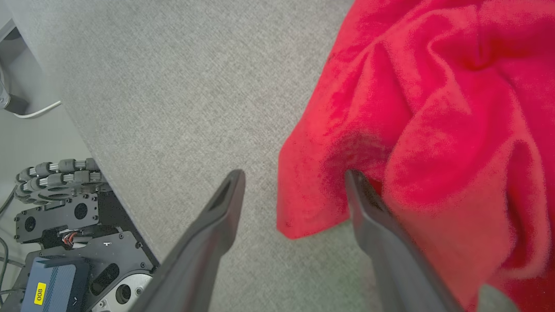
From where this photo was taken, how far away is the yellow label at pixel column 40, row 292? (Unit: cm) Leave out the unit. 34.6
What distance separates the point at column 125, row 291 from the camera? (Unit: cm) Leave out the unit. 35.3
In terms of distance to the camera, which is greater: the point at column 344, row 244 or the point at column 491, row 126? point at column 344, row 244
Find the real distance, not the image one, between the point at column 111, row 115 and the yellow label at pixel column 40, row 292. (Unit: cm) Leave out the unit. 35.0
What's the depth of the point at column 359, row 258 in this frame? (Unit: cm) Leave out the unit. 12.1
